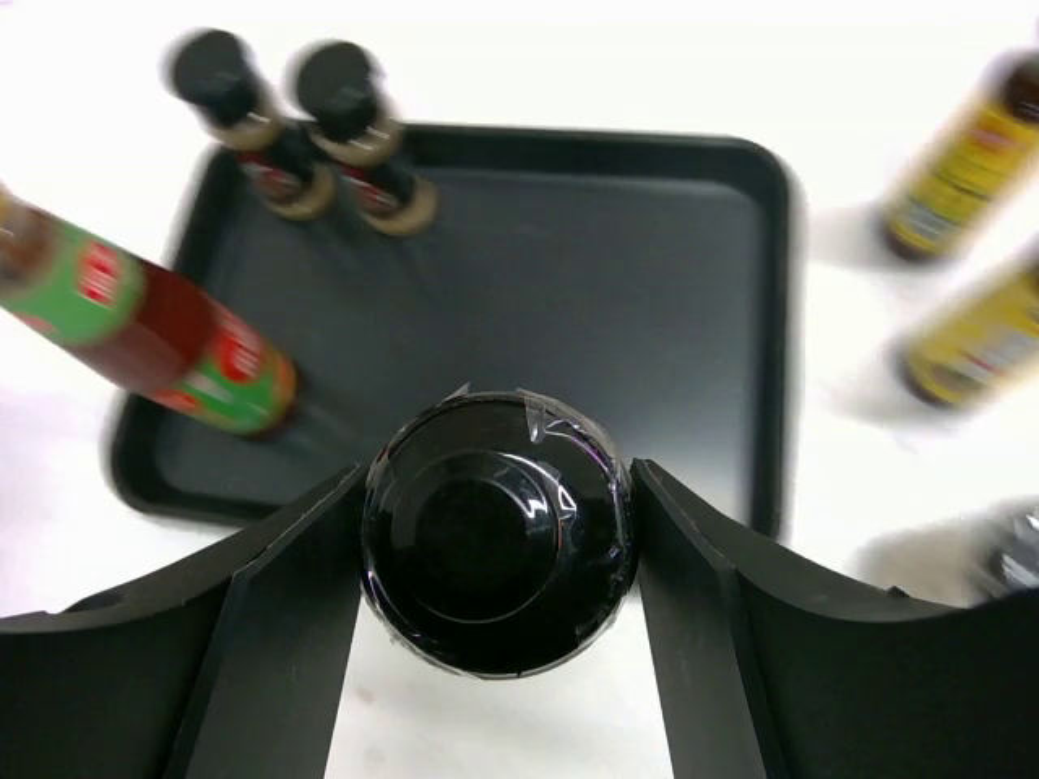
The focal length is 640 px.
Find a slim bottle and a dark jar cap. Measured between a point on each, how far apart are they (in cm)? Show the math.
Slim bottle: pixel (124, 315), depth ~ 23.1 cm
Dark jar cap: pixel (336, 90), depth ~ 27.9 cm
Gap in the image plane ~ 12.3 cm
Depth gap = 27.9 - 23.1 = 4.8 cm
Total distance = sqrt(gap in the image plane**2 + depth gap**2) = sqrt(12.3**2 + 4.8**2) = 13.2 cm
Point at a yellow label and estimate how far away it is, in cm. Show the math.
Pixel: (994, 145)
Edge pixels: (939, 156), (989, 200)
Size in the image = sqrt((989 - 939)**2 + (200 - 156)**2) = 67 px
Actual size ~ 2.9 cm
Depth = focal length * actual size / size in the image = 640 * 2.9 / 67 = 27.7 cm
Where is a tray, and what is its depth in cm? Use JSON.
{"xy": [596, 271], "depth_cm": 35.3}
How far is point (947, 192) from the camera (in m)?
0.285
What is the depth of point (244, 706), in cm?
6.6
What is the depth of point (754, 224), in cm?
35.1
